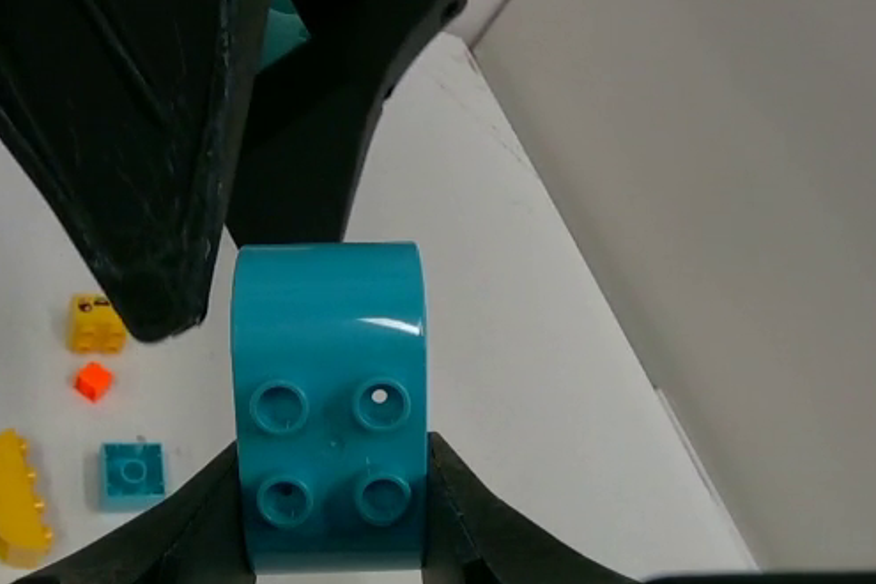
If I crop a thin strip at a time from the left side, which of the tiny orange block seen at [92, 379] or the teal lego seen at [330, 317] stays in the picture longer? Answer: the teal lego
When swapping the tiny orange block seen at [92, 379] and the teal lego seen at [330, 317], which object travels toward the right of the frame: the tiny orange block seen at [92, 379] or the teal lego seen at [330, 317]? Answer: the tiny orange block
